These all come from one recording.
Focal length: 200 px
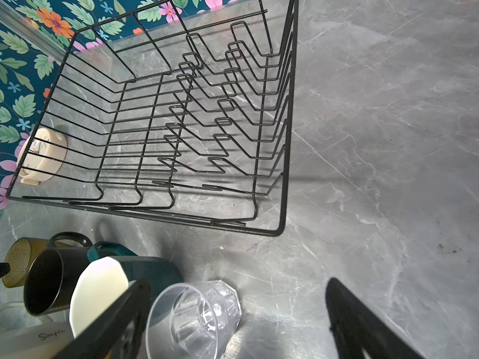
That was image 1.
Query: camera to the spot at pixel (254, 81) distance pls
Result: 0.354 m
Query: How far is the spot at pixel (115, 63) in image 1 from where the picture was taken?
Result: 0.535 m
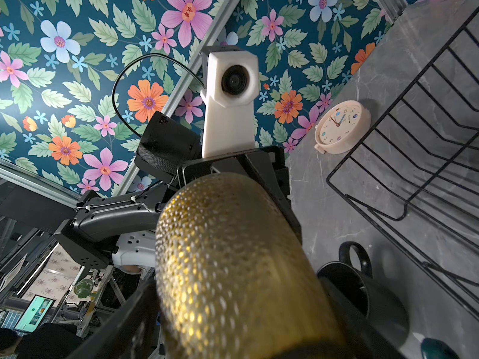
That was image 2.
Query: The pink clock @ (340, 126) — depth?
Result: 0.496 m
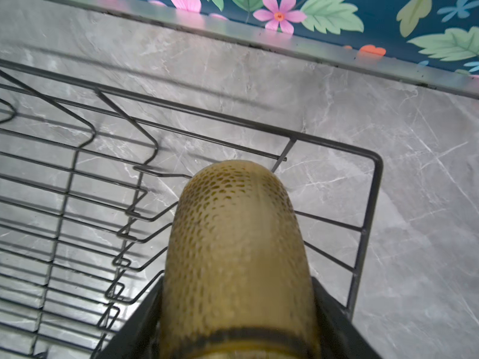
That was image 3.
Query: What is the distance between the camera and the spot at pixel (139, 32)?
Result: 0.247 m
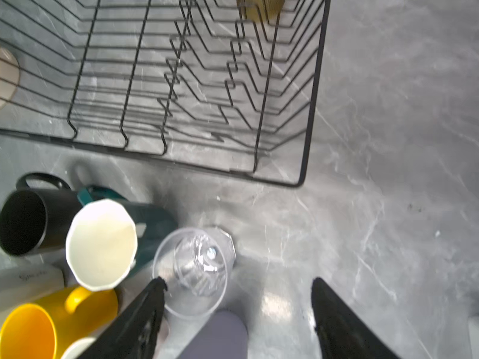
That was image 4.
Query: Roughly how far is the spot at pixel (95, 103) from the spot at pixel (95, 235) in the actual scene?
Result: 0.252 m
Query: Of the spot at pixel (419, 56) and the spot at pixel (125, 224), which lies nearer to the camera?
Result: the spot at pixel (125, 224)
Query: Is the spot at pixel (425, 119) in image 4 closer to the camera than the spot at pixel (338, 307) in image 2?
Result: no
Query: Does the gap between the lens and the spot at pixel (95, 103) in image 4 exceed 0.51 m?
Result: no
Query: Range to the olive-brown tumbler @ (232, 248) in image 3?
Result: 0.071 m
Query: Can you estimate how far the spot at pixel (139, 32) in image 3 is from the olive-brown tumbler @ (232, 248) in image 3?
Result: 0.293 m
